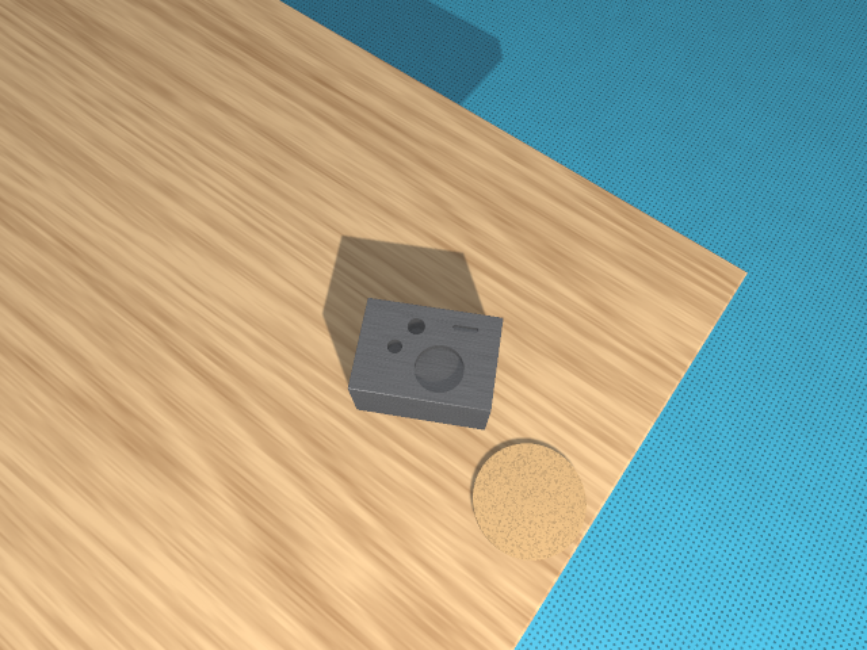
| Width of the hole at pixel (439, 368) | 0.037 meters |
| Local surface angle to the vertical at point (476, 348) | 90° |
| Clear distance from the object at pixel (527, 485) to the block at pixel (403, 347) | 0.020 meters |
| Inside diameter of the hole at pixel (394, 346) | 0.011 meters |
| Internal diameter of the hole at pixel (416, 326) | 0.013 meters |
